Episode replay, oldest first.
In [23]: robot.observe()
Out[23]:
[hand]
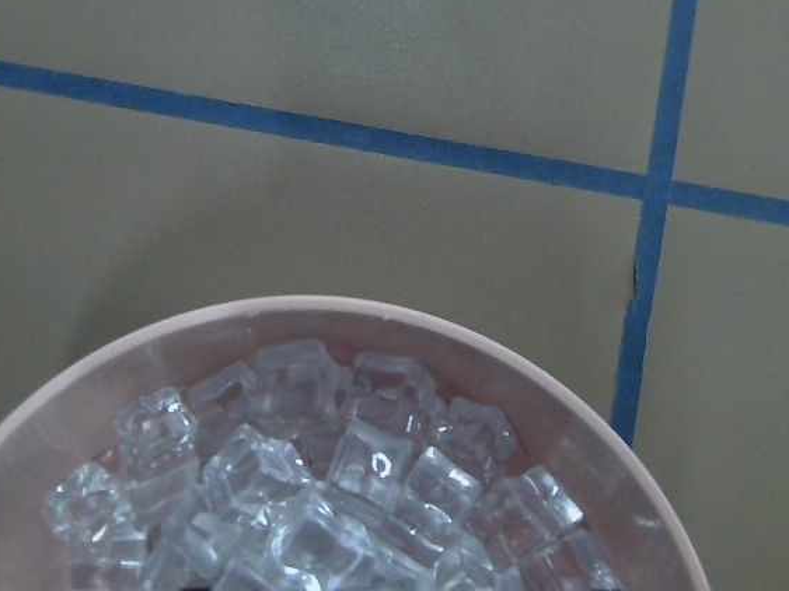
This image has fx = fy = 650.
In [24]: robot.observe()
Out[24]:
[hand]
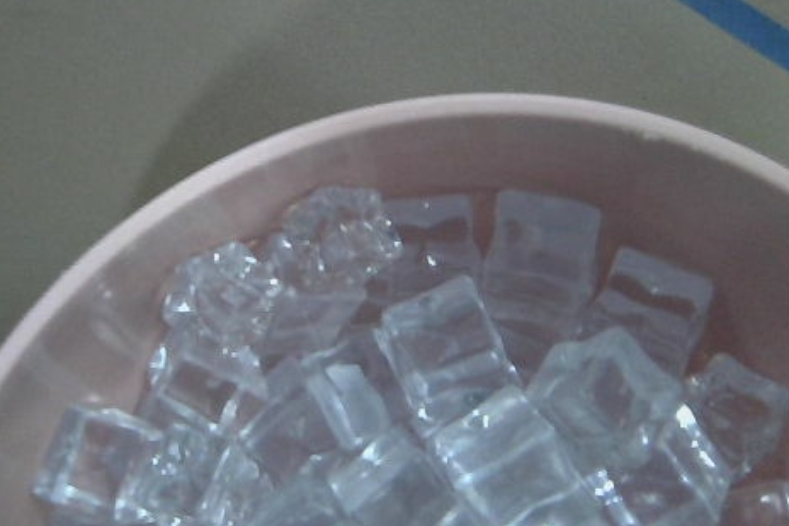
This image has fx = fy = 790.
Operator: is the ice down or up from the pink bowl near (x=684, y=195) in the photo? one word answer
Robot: Down.
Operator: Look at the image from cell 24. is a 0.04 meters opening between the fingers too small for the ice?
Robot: No.
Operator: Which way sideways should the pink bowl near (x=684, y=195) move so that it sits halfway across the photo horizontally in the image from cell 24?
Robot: Left.
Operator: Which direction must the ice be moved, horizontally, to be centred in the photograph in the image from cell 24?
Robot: Left.
